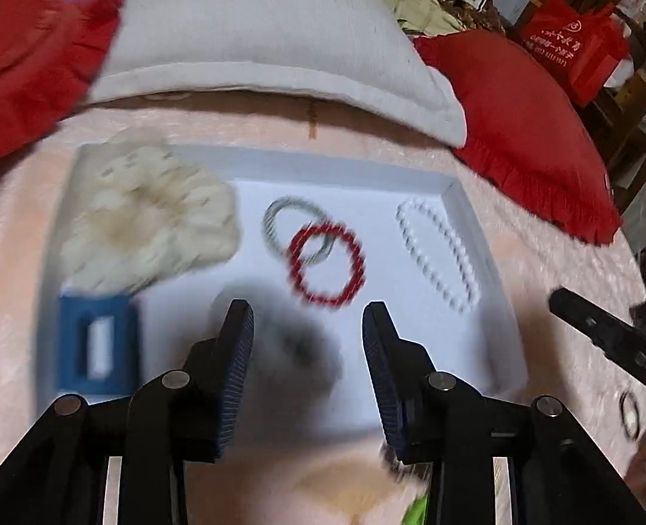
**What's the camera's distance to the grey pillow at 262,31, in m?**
Approximately 0.27 m.

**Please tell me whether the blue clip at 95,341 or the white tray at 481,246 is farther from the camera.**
The farther one is the white tray.

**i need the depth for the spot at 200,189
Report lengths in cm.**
About 24 cm from the camera.

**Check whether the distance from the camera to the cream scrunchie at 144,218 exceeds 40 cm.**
No

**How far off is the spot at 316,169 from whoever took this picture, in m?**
0.30 m.

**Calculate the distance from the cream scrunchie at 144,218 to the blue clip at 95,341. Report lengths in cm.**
Best guess: 9 cm.

